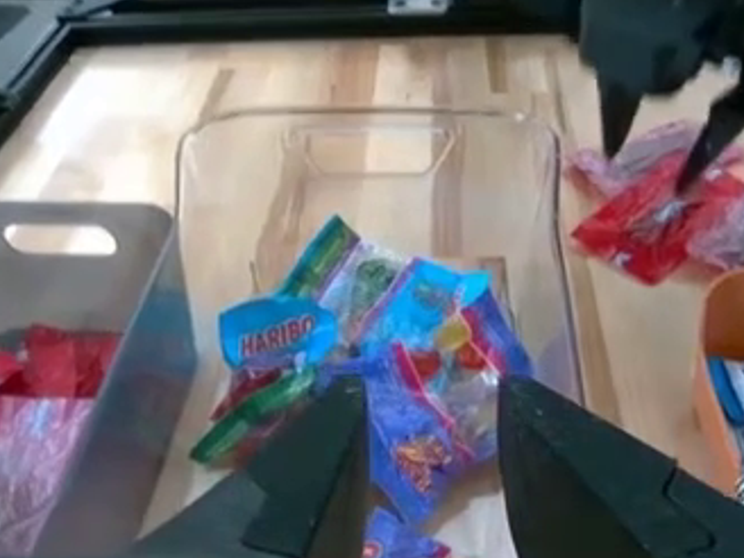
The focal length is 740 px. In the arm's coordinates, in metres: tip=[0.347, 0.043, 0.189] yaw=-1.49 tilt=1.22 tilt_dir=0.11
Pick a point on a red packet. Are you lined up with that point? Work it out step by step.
Red packet: pixel (645, 223)
Spot straight below the gripper: below the image
Offset right in the image ≈ 0.139 m
Offset up in the image ≈ 0.276 m
Image right, in the arm's axes = (cos(yaw), sin(yaw)) = (cos(-1.49), sin(-1.49)) = (0.081, -0.997)
Image up, in the arm's axes = (-sin(yaw), cos(yaw)) = (0.997, 0.081)
Move = offset right × image right + offset up × image up = 0.139 × (0.081, -0.997) + 0.276 × (0.997, 0.081) = (0.286, -0.116) m
Goal = tip + move = (0.347, 0.043) + (0.286, -0.116) = (0.633, -0.073) m
Distance to move = √(0.286² + (-0.116)²) = 0.309 m
Lined up (within 0.02 m)? 0.309 ≥ 0.02, so no
